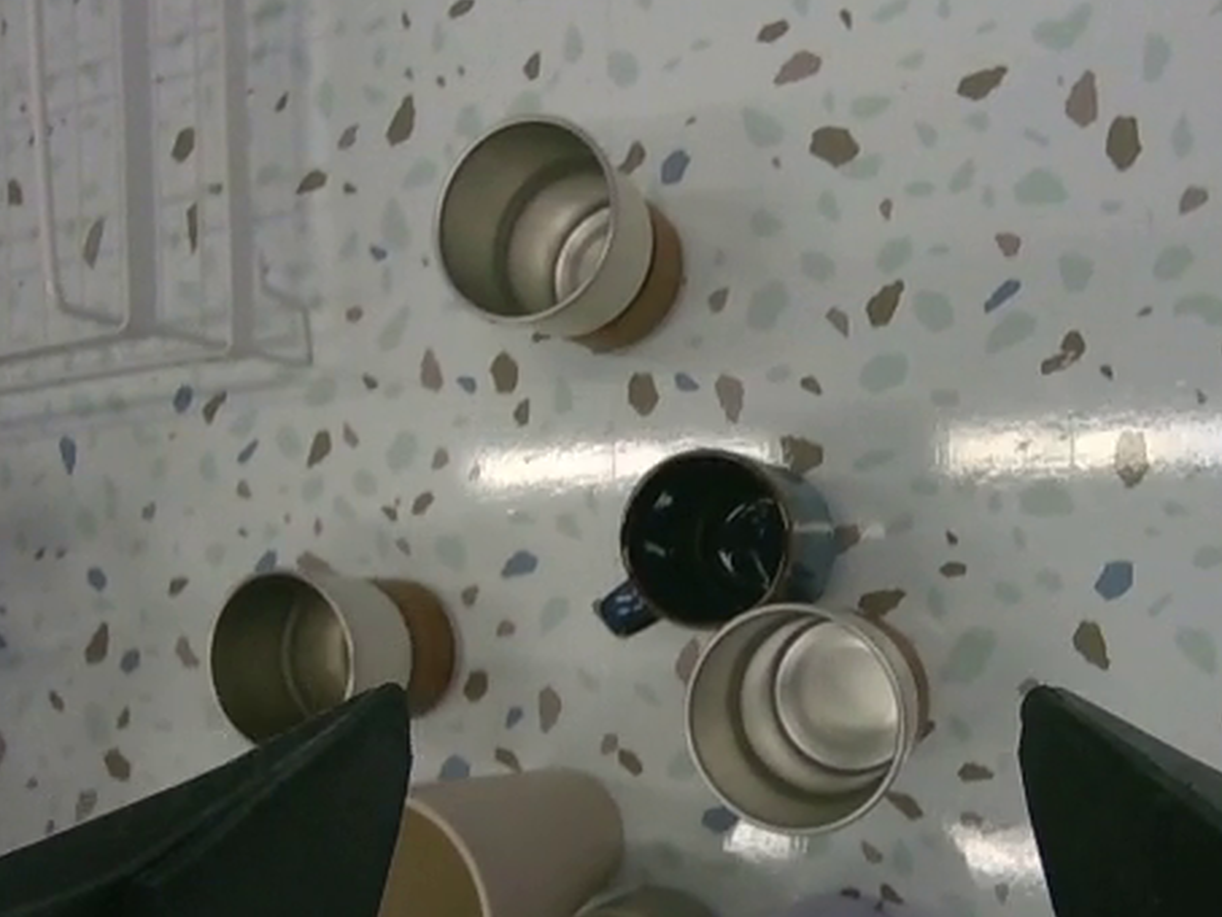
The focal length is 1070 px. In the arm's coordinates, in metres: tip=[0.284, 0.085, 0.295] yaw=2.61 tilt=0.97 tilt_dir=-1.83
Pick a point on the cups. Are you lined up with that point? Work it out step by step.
Cups: pixel (708, 535)
Going straight down, the gripper lands at: (983, 649)
Offset right in the image ~ -0.094 m
Offset up in the image ~ 0.044 m
Image right, in the arm's axes = (cos(yaw), sin(yaw)) = (cos(2.61), sin(2.61)) = (-0.862, 0.507)
Image up, in the arm's axes = (-sin(yaw), cos(yaw)) = (-0.507, -0.862)
Move = offset right * image right + offset up * image up = -0.094 * (-0.862, 0.507) + 0.044 * (-0.507, -0.862) = (0.059, -0.086) m
New position = tip + move = (0.284, 0.085) + (0.059, -0.086) = (0.343, -0.001) m
Distance to move = sqrt(0.059**2 + (-0.086)**2) = 0.104 m
Lined up (within 0.02 m)? 0.104 >= 0.02, so no
